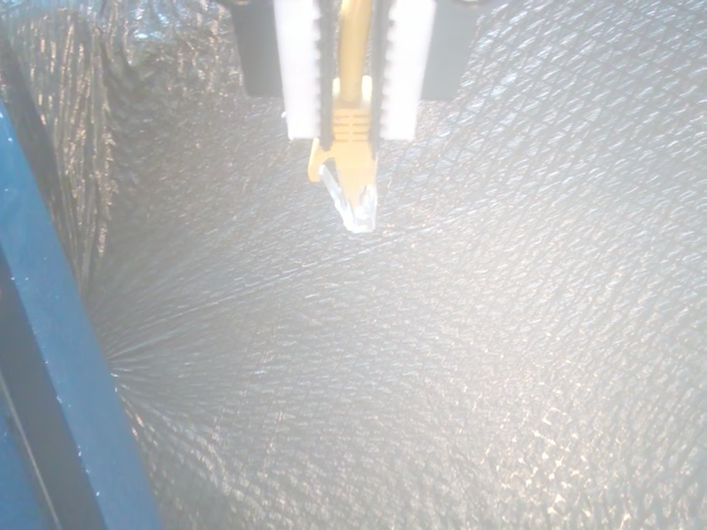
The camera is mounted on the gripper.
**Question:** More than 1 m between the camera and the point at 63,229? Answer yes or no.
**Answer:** No.

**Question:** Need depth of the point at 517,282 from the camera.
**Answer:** Looks like 0.365 m.

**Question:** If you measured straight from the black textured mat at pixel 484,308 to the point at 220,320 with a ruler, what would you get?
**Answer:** About 0.159 m.

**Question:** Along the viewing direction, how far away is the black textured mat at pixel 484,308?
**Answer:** 0.373 m.

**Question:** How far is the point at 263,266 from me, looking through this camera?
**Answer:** Its depth is about 0.397 m.

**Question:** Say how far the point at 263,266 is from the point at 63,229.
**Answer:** They're about 0.131 m apart.

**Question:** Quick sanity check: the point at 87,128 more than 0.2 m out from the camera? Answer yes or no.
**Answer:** Yes.

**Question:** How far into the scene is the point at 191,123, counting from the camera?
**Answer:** The point at 191,123 sits about 0.383 m away.

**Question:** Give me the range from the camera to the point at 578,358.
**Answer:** I'd say 0.365 m.

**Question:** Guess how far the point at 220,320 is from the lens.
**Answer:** 0.412 m.

